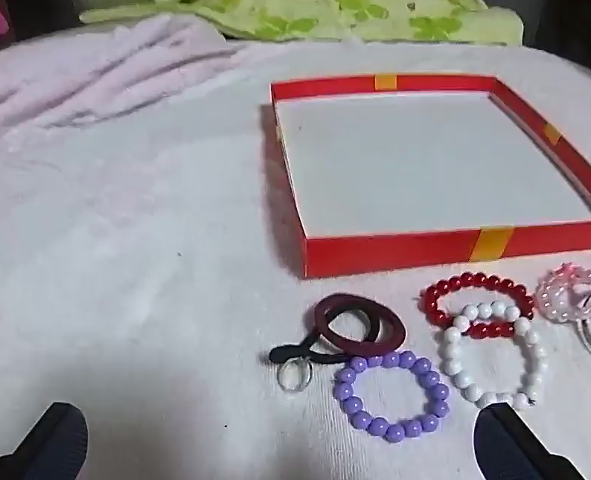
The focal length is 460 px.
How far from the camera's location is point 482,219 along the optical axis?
319 mm

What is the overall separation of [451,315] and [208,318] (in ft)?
0.48

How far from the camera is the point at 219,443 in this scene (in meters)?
0.21

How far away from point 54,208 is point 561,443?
16.61 inches

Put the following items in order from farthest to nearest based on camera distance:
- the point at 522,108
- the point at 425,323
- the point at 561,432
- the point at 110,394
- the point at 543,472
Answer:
1. the point at 522,108
2. the point at 425,323
3. the point at 110,394
4. the point at 561,432
5. the point at 543,472

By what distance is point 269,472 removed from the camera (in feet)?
0.66

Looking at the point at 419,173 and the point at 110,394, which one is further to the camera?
the point at 419,173

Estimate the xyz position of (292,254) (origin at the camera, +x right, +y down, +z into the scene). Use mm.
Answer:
(-2, 10, 312)

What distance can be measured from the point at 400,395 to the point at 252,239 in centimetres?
15.5

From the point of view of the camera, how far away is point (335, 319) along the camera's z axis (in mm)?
267

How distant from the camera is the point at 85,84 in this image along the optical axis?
1.809 feet

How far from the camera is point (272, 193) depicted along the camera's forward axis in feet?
1.20

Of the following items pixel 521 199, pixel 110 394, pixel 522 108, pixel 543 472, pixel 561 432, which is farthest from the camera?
pixel 522 108

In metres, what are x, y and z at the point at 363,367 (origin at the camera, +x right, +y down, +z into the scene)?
(0.037, 0.068, 0.236)

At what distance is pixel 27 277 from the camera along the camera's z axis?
30.5 cm

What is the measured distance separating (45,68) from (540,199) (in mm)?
642

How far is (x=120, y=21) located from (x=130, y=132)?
0.35 metres

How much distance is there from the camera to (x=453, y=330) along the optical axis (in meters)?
0.24

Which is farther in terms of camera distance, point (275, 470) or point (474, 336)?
point (474, 336)

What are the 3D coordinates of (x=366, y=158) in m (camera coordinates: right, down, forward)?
(0.061, -0.071, 0.386)

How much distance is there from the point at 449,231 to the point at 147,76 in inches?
18.48

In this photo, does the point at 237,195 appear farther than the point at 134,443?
Yes

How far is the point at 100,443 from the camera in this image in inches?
8.26
